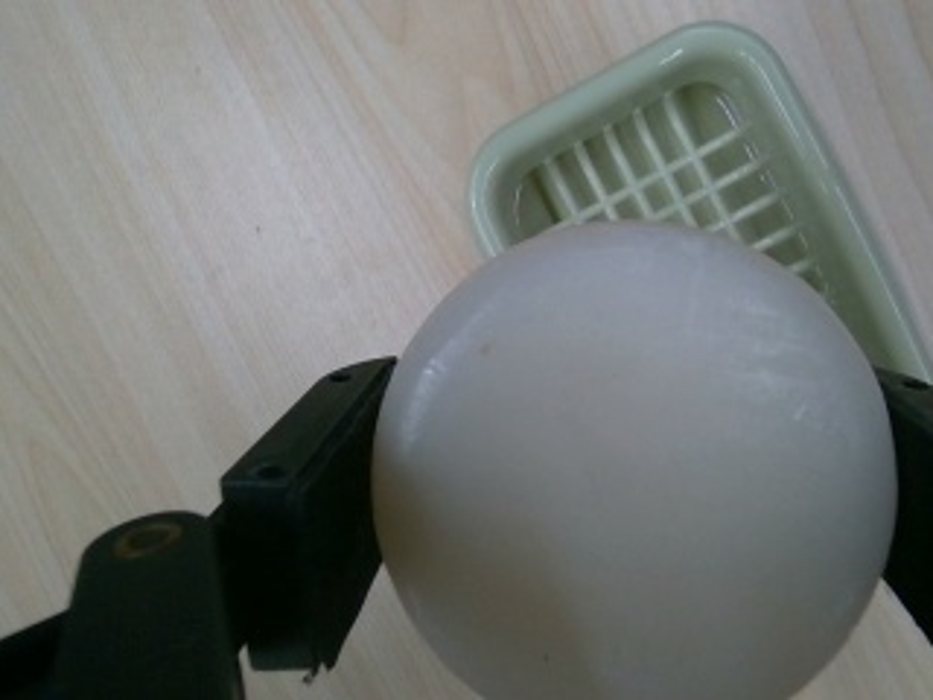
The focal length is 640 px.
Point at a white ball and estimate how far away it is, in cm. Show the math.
Position in the image: (637, 482)
Edges: (377, 462), (890, 462)
Span in the image = 890 - 377 = 513 px
Physical span ≈ 6.3 cm
Distance from the camera = focal length * physical span / span in the image = 640 * 6.3 / 513 = 7.9 cm
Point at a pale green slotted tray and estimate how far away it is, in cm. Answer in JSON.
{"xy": [674, 141], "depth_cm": 16.9}
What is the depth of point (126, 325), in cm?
19.9
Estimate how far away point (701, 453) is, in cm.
7.1
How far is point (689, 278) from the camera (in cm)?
7.3
